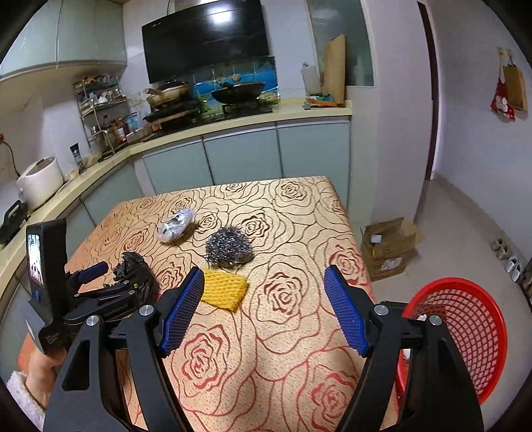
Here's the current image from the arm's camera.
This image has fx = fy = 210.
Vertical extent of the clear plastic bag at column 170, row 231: 1.7 inches
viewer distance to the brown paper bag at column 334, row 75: 33.0 inches
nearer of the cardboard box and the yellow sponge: The yellow sponge
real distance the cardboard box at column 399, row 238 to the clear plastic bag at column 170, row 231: 37.3 inches
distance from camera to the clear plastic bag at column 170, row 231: 12.8 inches
